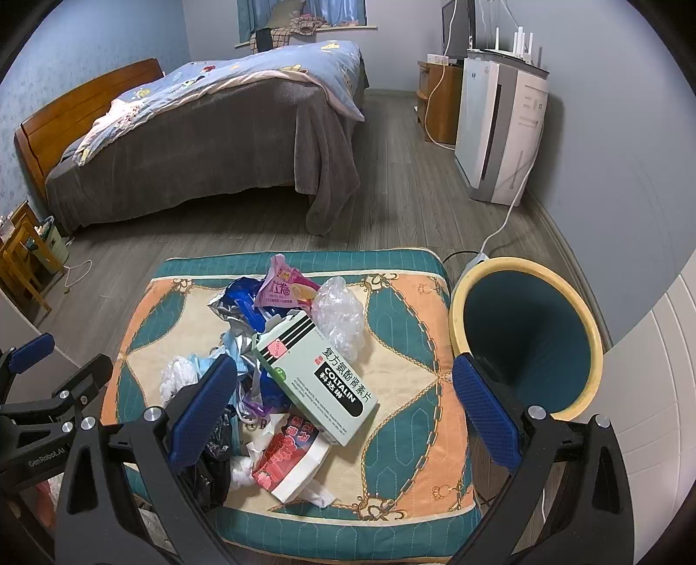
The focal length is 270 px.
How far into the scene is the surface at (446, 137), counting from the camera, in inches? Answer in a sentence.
In camera coordinates, the surface at (446, 137) has a depth of 52.3 inches.
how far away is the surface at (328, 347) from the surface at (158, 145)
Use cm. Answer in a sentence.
The surface at (158, 145) and the surface at (328, 347) sit about 95.7 centimetres from each other.
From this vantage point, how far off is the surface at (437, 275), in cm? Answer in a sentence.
Seen from the camera, the surface at (437, 275) lies at a depth of 39.1 centimetres.
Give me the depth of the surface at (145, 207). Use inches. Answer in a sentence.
The camera is separated from the surface at (145, 207) by 34.9 inches.
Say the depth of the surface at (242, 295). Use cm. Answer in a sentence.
The distance between the lens and the surface at (242, 295) is 28.4 centimetres.
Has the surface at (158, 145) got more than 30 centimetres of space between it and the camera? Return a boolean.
true
